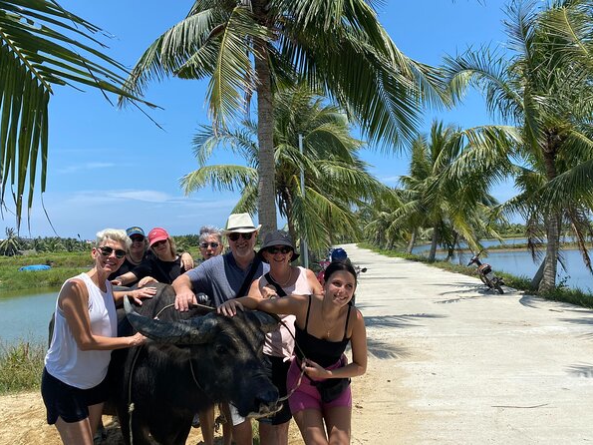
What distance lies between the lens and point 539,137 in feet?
40.6

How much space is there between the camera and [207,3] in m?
8.80

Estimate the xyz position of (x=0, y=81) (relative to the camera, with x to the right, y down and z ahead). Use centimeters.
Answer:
(-99, -47, 166)

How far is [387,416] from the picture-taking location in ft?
18.5

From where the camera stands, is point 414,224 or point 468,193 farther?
point 414,224

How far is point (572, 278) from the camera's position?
2742cm

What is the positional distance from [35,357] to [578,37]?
12088 mm

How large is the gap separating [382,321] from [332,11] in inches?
280

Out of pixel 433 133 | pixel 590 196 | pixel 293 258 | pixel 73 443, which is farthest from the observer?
pixel 433 133

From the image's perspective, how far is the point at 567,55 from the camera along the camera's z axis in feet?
34.6

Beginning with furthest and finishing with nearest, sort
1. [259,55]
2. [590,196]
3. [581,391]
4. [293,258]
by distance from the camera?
1. [590,196]
2. [259,55]
3. [581,391]
4. [293,258]

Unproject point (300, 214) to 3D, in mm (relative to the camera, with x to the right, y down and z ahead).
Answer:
(103, -218, 12687)

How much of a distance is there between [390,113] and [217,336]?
21.4 ft

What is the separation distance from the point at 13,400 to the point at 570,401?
702 centimetres

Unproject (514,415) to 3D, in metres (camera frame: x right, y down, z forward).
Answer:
(2.38, 2.10, 5.38)

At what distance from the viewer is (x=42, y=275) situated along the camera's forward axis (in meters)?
46.2

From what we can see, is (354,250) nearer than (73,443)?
No

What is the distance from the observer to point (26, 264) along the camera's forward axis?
2477 inches

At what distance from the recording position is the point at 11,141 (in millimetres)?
1624

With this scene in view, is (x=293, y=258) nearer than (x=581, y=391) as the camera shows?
Yes

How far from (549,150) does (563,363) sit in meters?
8.64

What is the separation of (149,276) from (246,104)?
12.8 feet

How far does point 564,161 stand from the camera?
1434 cm
